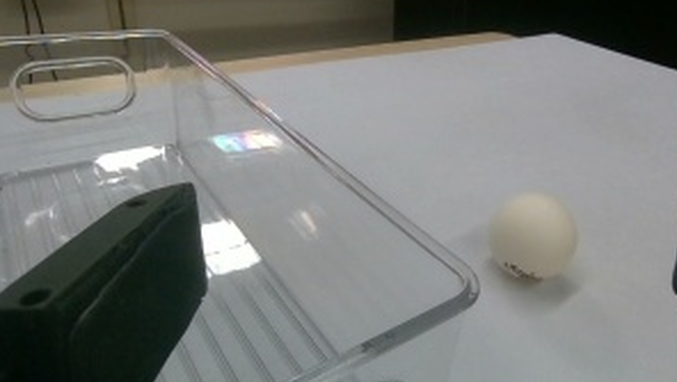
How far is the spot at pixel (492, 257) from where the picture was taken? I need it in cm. I'd say 24.6 cm.
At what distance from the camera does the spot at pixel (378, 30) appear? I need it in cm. 197.2 cm or so.
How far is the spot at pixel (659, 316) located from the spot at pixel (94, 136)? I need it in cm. 32.1 cm or so.
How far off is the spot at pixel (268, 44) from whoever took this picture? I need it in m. 1.735 m.
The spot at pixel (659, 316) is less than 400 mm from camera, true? yes
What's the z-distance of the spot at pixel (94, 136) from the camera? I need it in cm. 31.4 cm or so.
